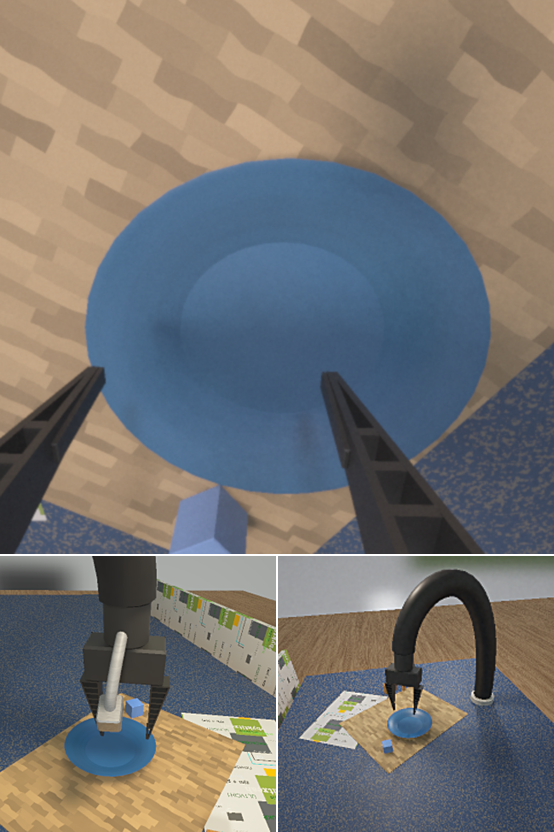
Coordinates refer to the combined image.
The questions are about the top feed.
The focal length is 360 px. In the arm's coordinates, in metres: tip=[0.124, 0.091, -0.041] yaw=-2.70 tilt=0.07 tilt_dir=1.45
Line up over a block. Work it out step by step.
Block: pixel (209, 534)
Spot straight below the gripper: (226, 307)
Gap right in the picture ~ -0.005 m
Gap up in the picture ~ -0.117 m
Picture right, in the arm's axes = (cos(yaw), sin(yaw)) = (cos(-2.70), sin(-2.70)) = (-0.904, -0.427)
Picture up, in the arm's axes = (-sin(yaw), cos(yaw)) = (0.427, -0.904)
Move = gap right * picture right + gap up * picture up = -0.005 * (-0.904, -0.427) + (-0.117) * (0.427, -0.904) = (-0.045, 0.108) m
Target = tip + move = (0.124, 0.091) + (-0.045, 0.108) = (0.079, 0.199) m
Distance to move = sqrt((-0.045)**2 + 0.108**2) = 0.117 m
Lined up to begin with (within 0.02 m)? 0.117 >= 0.02, so no
